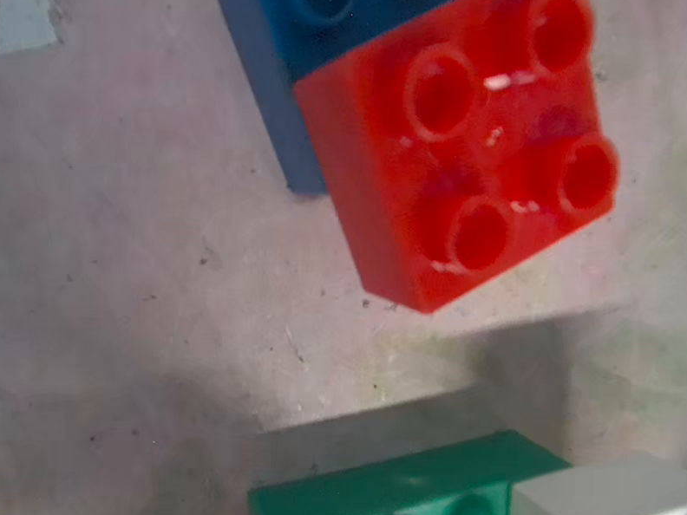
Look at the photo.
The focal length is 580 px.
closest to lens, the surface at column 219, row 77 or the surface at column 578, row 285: The surface at column 219, row 77
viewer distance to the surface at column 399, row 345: 0.117 m
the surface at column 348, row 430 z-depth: 0.115 m
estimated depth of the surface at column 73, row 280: 0.093 m
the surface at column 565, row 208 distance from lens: 0.077 m
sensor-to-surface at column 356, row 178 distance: 0.077 m
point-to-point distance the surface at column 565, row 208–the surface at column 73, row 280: 0.074 m
